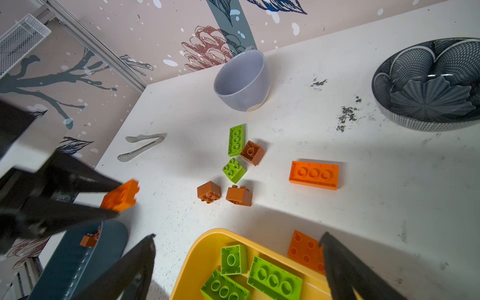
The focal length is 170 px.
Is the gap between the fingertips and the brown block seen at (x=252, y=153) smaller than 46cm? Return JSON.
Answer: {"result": true}
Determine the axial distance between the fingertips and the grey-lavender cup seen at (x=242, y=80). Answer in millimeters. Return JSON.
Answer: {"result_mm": 359}
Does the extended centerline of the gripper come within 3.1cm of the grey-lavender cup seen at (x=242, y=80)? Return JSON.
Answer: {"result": false}
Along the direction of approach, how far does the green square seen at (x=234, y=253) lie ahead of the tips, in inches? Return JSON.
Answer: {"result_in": 3.5}
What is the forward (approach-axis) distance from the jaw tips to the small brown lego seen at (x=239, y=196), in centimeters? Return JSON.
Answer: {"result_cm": 14.2}
